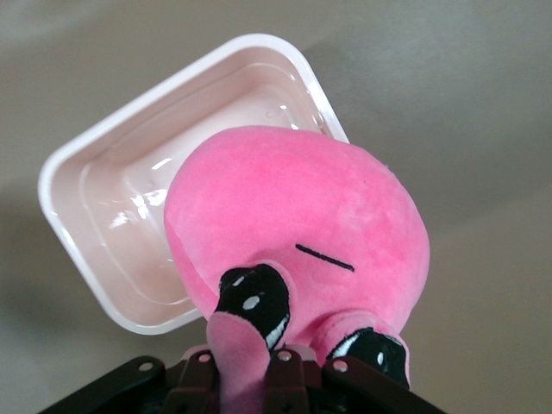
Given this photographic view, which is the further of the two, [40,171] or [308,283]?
[40,171]

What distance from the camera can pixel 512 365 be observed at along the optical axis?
1.637 feet

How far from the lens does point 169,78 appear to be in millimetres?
330

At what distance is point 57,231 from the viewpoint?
1.218 feet

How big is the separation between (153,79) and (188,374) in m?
0.457

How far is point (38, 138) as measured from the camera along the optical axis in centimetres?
49.4

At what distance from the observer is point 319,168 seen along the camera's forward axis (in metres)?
0.179

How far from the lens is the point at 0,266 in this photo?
532 millimetres

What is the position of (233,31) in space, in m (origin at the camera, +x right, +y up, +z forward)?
(-0.061, 0.241, 0.451)

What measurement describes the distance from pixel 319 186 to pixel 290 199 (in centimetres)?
1.7

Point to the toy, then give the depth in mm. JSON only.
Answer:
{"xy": [302, 215], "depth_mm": 170}

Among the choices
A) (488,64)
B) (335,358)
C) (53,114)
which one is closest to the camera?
(335,358)

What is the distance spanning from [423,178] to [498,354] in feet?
0.965

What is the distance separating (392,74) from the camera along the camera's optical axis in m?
0.446

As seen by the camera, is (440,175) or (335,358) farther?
(440,175)

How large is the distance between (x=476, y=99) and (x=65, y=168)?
1.697ft

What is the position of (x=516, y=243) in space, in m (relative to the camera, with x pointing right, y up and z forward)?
(0.338, -0.050, 0.469)

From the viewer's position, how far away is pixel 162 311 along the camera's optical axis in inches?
15.67
